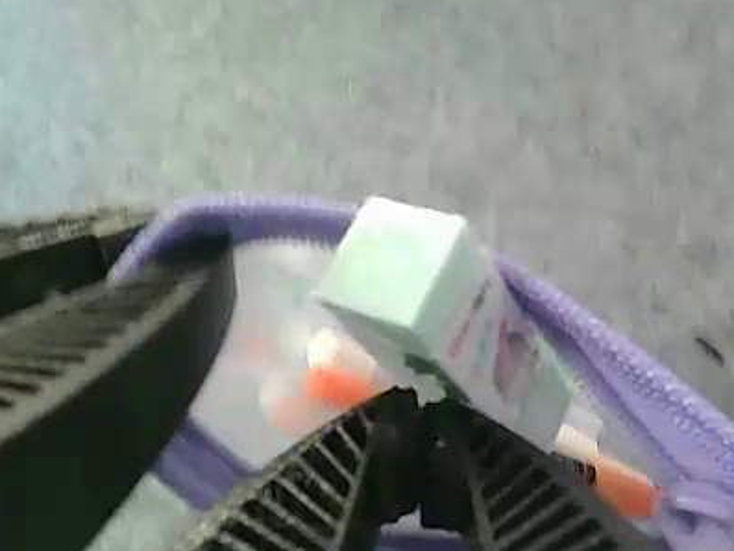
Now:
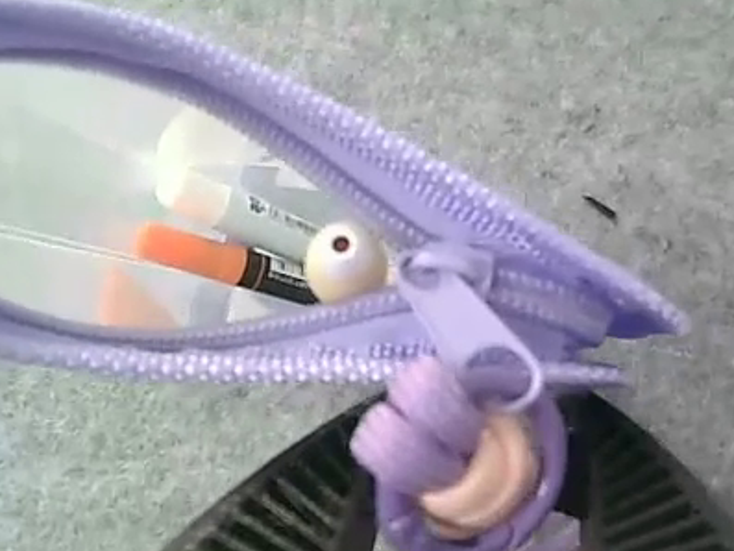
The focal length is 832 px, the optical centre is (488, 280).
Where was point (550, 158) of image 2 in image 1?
[663, 291]
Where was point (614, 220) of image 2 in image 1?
[721, 364]
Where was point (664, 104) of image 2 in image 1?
out of view
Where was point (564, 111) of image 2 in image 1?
[681, 245]
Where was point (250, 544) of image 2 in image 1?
on the gripper
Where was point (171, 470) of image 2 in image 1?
hidden
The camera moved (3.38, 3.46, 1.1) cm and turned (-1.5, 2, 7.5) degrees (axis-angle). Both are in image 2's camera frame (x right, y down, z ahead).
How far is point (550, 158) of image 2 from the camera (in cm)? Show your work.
Same point in image 1: (663, 291)
Lens distortion: small
Without the rotation = (663, 291) rotated by (1.5, -2, -7.5) degrees = (632, 248)
Shift in y = 248 - 158 = 90 px
Pixels from centre = 248 - 280 = -32 px
Depth = (focal length * move down - pixels from centre * move ahead) / shift = (832 * 3.46 - (-32) * 1.1) / 90 = (2878.72 - (-35.2)) / 90 = 2913.92 / 90 = 32.4 cm
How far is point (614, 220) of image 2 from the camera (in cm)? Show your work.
Same point in image 1: (721, 364)
Lens distortion: small
Without the rotation = (721, 364) rotated by (1.5, -2, -7.5) degrees = (697, 313)
Shift in y = 313 - 220 = 93 px
Pixels from centre = 313 - 280 = 33 px
Depth = (focal length * move down - pixels from centre * move ahead) / shift = (832 * 3.46 - 33 * 1.1) / 93 = (2878.72 - 36.3) / 93 = 2842.42 / 93 = 30.6 cm
